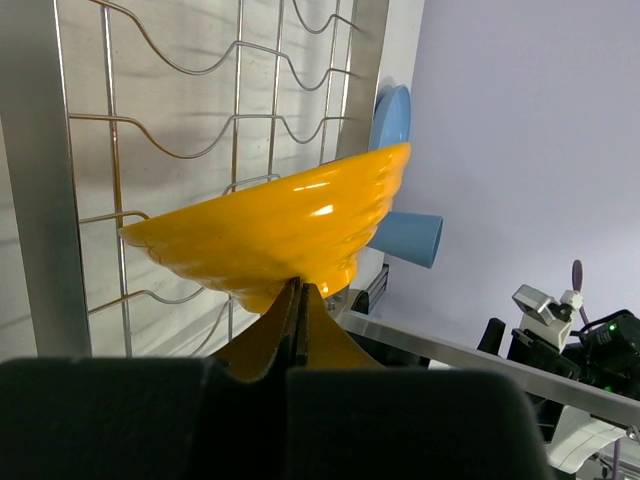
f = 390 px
Quick one: point (223, 247) nearer the lens than point (190, 86)? Answer: yep
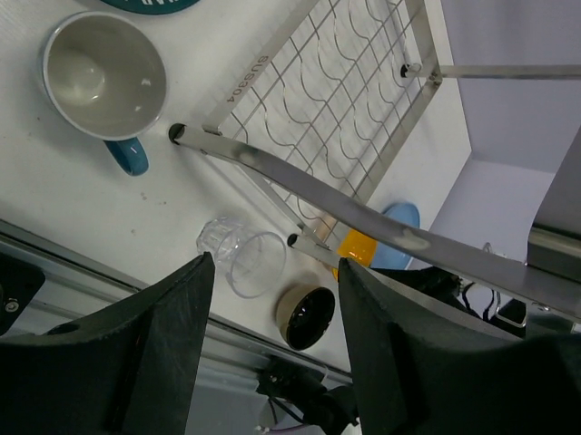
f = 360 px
Quick one: point (36, 227) nearer the lens than point (88, 415)? Answer: nope
